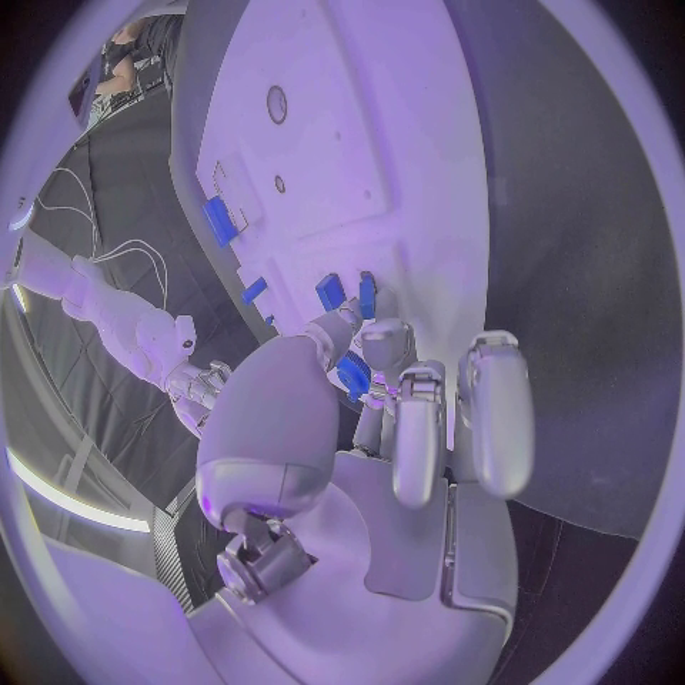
Compared with the surface at column 207, row 273, is the surface at column 250, row 207 closer to the camera?
Yes.
Is the camera more than 140 mm away from the surface at column 438, row 153?
No.
Report the depth value at the surface at column 348, row 166.
Approx. 90 mm.
Tell me how far into the scene the surface at column 257, row 207 sits, measured from the camera.
Approx. 177 mm.
distance from camera to the surface at column 194, row 223?
Approx. 442 mm.
What's the straight distance from the surface at column 250, row 207 over to the surface at column 207, row 273?
Approx. 1059 mm.
Calculate the distance from the surface at column 194, row 223 to the surface at column 348, row 166.
Approx. 625 mm.
